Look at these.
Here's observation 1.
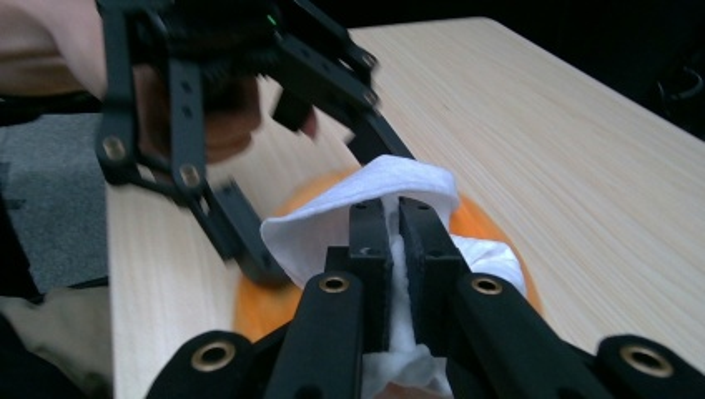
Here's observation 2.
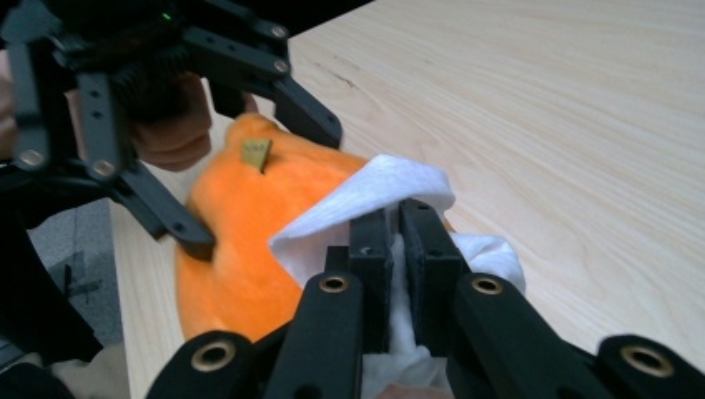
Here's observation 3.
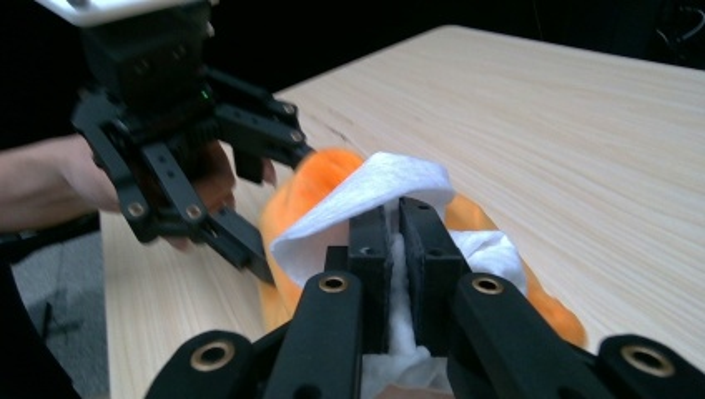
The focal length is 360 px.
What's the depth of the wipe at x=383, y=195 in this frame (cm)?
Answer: 10.3
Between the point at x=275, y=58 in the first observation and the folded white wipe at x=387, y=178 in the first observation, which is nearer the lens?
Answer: folded white wipe at x=387, y=178 in the first observation
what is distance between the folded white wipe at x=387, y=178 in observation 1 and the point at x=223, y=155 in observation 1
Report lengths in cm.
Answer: 12.1
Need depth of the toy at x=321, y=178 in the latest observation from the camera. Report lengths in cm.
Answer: 16.0
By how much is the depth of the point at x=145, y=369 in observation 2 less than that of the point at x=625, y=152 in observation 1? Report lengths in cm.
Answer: 17.8
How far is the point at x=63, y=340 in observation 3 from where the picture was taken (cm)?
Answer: 112.6
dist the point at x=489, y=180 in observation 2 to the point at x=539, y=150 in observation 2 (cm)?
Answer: 4.7
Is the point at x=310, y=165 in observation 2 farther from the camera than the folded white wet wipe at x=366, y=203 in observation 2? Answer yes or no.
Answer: Yes.
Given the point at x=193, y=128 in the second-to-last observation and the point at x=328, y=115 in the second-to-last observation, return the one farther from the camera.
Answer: point at x=193, y=128 in the second-to-last observation
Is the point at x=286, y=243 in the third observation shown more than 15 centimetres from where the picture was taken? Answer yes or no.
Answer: No.
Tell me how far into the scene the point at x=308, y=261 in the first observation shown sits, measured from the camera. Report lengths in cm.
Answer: 10.9
